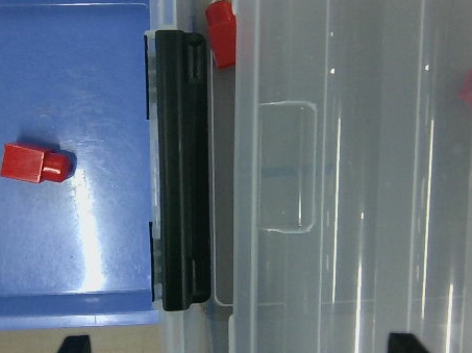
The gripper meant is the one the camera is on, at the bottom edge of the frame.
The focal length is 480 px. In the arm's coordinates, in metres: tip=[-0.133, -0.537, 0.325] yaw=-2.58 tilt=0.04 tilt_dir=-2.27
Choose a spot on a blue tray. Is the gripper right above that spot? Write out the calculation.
Blue tray: at (1, 56)
Spot straight below the gripper: (214, 229)
Offset right in the image ≈ -0.193 m
Offset up in the image ≈ 0.134 m
Image right, in the arm's axes = (cos(yaw), sin(yaw)) = (cos(-2.58), sin(-2.58)) = (-0.846, -0.533)
Image up, in the arm's axes = (-sin(yaw), cos(yaw)) = (0.533, -0.846)
Move = offset right × image right + offset up × image up = -0.193 × (-0.846, -0.533) + 0.134 × (0.533, -0.846) = (0.235, -0.010) m
Target = tip + move = (-0.133, -0.537) + (0.235, -0.010) = (0.102, -0.547) m
Length of the move = √(0.235² + (-0.010)²) = 0.235 m
Lined up (within 0.02 m)? 0.235 ≥ 0.02, so no
